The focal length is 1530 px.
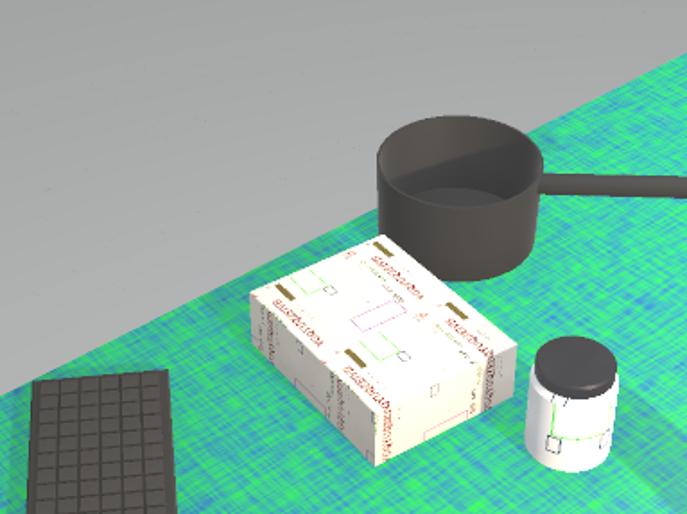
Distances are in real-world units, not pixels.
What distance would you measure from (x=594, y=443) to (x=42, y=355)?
1.41 metres

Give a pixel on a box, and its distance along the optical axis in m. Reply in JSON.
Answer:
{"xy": [382, 348], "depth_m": 1.389}

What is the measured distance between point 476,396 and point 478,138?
0.36 meters

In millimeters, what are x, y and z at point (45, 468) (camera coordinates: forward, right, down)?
(1340, -263, 188)

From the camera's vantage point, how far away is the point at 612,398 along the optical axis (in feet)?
4.32

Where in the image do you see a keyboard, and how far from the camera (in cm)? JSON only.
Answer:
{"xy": [101, 509], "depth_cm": 130.3}

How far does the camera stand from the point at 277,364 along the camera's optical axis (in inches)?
57.54

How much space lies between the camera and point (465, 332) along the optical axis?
140.6 cm

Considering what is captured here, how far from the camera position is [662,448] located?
138.2 cm

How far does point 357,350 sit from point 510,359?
0.456ft

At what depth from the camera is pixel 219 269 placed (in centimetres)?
272.3

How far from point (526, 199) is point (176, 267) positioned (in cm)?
128.7

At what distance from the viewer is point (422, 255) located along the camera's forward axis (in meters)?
1.56

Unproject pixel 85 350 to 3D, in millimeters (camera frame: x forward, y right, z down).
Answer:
(2552, -435, 157)

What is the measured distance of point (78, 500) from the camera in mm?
1311

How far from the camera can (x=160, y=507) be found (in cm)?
130.1
